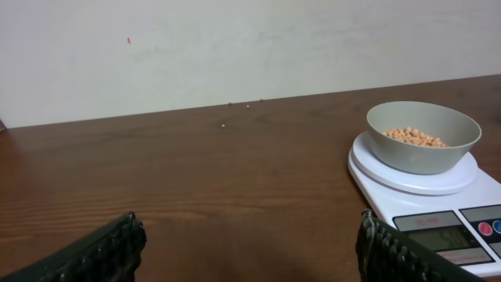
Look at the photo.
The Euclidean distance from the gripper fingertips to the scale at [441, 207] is 270 millimeters.
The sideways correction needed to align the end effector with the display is 185 millimeters right.
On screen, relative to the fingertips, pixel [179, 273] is lower.
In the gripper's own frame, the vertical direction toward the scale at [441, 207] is down.
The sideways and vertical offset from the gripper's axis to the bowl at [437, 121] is 244 millimeters right and 50 millimeters down.
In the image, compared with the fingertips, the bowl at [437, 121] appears higher.
